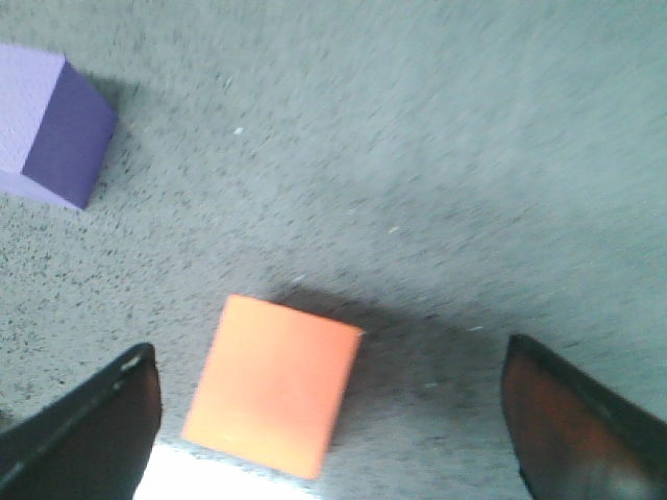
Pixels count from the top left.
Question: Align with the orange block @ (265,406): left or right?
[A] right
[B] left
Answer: [B] left

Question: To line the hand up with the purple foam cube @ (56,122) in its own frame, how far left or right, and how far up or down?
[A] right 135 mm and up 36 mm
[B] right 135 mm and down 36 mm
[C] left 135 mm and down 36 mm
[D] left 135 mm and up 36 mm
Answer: [D] left 135 mm and up 36 mm

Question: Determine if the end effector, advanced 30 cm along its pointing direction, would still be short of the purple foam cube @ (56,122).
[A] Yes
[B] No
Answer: [B] No

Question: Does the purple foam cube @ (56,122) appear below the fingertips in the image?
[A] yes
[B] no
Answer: [B] no

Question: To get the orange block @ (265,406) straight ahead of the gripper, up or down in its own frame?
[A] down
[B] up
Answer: [A] down

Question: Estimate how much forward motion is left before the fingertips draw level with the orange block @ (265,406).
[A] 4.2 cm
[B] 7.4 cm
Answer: [B] 7.4 cm

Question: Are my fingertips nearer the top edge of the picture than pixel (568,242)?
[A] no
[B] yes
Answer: [A] no

